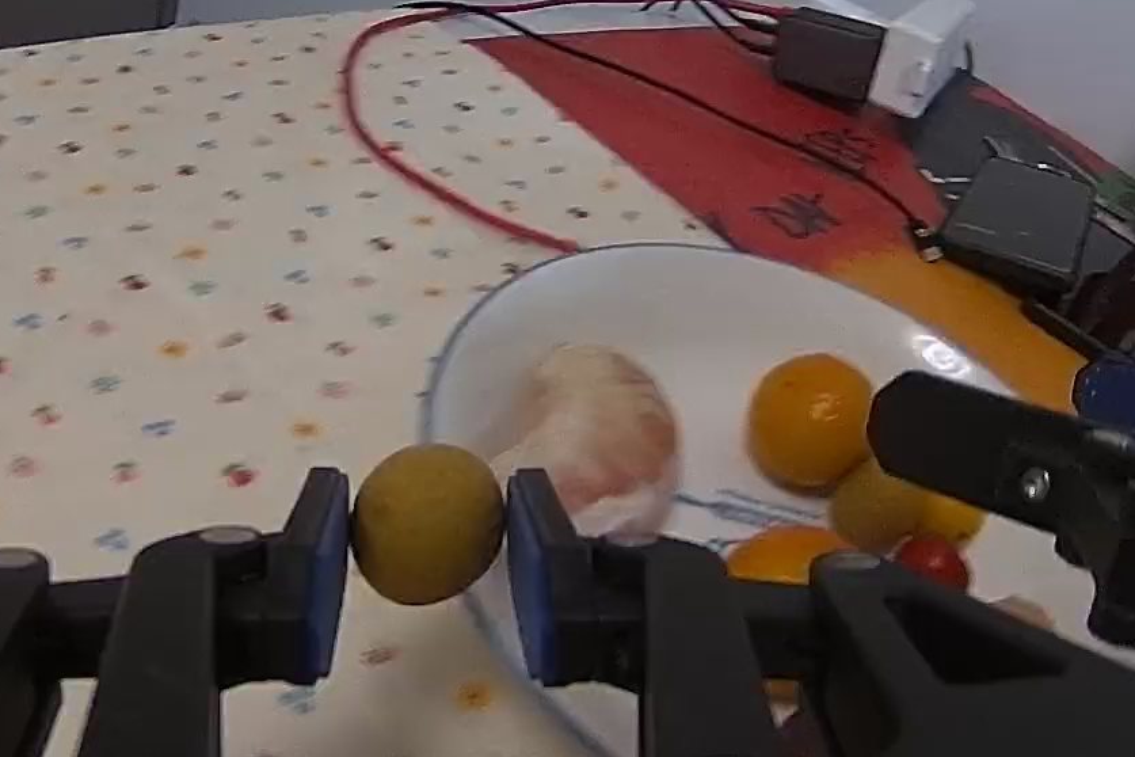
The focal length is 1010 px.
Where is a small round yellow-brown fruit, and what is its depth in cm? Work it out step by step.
Pixel: (427, 525)
Opposite edges: (427, 445), (427, 604)
Size in the image = 604 - 445 = 159 px
Actual size ≈ 2.3 cm
Depth = focal length × actual size / size in the image = 1010 × 2.3 / 159 = 14.6 cm
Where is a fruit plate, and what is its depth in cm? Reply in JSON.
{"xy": [705, 318], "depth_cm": 30.6}
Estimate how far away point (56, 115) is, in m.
0.376
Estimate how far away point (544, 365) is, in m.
0.268
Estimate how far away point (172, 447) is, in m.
0.251
